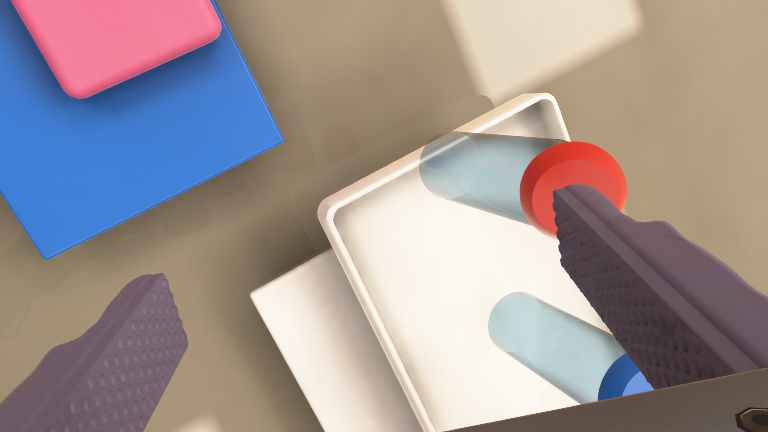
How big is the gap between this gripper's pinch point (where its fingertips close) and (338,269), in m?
0.15

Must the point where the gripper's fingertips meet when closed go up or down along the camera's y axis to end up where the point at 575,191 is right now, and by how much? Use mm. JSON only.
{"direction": "up", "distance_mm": 22}

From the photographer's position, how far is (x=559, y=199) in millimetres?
172

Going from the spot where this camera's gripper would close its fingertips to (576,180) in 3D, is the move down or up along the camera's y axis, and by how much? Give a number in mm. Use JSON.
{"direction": "up", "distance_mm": 27}

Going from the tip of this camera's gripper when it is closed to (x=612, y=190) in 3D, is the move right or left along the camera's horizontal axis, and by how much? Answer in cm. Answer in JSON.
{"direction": "right", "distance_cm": 7.8}

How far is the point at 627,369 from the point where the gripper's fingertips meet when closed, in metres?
0.12

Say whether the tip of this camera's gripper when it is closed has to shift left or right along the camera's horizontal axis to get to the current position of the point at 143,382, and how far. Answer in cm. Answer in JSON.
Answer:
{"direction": "left", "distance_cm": 5.3}

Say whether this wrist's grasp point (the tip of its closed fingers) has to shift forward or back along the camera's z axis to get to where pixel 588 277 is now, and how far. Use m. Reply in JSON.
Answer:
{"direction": "back", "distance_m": 0.026}

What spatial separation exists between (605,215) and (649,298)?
0.04 metres

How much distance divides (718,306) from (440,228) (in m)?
0.23

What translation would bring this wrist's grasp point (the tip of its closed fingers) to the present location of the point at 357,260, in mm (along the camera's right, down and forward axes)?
(-8, 7, 133)

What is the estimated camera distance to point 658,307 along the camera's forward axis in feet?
0.38

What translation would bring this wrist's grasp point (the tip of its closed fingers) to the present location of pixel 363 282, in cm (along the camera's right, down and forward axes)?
(-0.5, 1.8, 13.5)

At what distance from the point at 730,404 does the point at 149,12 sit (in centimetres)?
25.8

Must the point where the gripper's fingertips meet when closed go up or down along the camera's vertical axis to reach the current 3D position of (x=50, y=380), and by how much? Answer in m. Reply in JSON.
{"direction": "down", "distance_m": 0.018}

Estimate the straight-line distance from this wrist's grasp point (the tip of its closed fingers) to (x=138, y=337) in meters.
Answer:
0.06

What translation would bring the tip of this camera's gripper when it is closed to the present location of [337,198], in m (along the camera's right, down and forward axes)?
(-0.016, -0.023, 0.112)

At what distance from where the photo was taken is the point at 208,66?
0.30 meters

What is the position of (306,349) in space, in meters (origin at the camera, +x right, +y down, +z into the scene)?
(-0.040, 0.069, 0.337)

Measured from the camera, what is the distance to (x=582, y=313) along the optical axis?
0.37m
